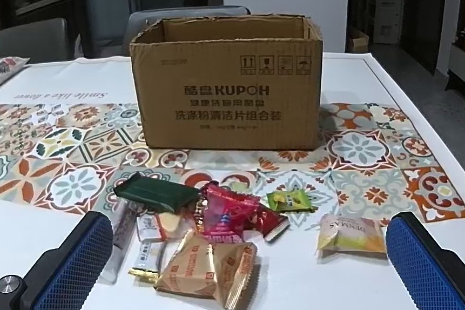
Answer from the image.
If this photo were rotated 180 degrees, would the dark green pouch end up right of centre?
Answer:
Yes
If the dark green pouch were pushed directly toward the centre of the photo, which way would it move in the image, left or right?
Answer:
Right
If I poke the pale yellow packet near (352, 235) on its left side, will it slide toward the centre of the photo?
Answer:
No
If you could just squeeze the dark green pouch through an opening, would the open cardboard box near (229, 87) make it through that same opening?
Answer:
No
